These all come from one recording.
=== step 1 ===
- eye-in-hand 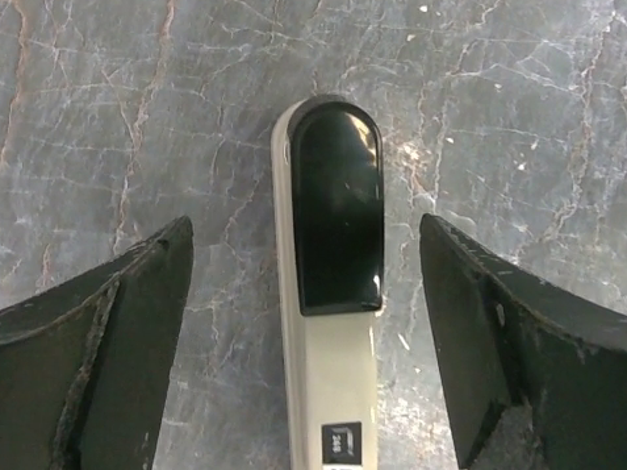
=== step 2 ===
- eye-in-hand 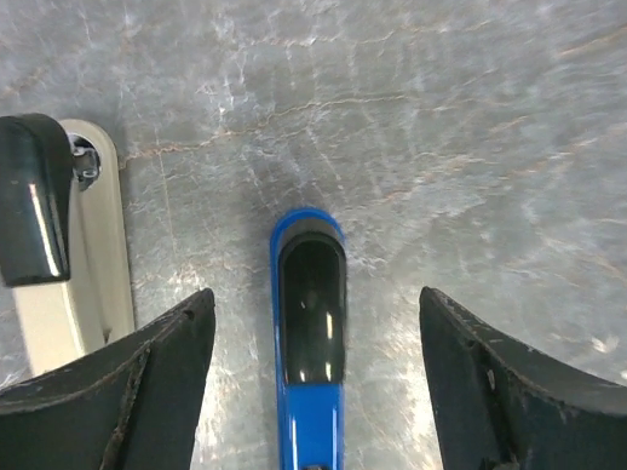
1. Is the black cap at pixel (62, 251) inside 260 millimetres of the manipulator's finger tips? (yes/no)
yes
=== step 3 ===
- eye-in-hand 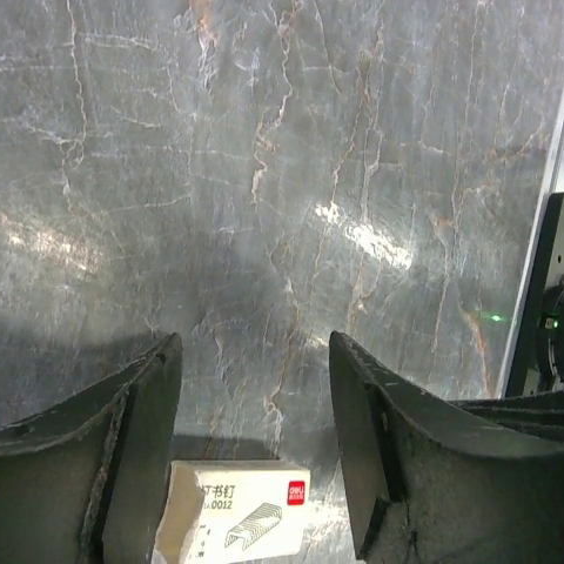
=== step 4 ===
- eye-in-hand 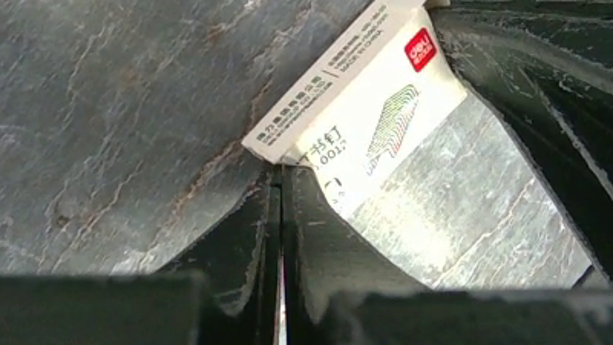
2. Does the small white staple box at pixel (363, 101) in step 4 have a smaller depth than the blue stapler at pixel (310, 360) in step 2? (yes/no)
yes
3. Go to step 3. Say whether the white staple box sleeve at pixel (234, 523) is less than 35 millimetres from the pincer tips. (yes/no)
no
